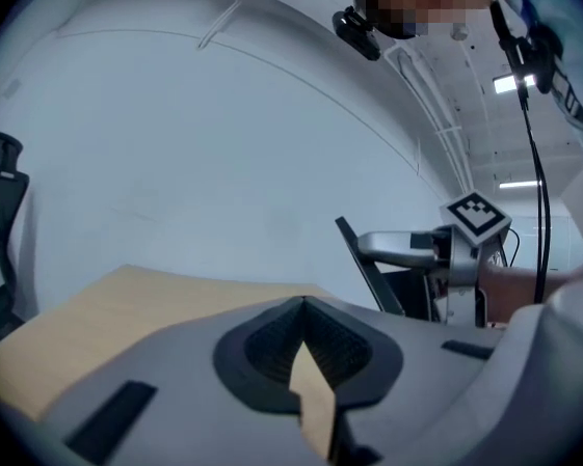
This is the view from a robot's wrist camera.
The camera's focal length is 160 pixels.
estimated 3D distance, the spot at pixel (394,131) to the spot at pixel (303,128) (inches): 42.6
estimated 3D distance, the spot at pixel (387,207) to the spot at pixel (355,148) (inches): 21.0
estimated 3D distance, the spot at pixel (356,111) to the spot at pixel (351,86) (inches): 10.2
